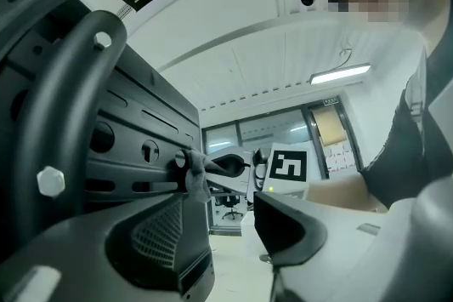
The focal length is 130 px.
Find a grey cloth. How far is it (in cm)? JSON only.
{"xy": [197, 188], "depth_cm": 20.9}
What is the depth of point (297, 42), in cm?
145.0
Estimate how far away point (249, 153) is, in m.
0.237
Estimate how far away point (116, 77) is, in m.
0.201
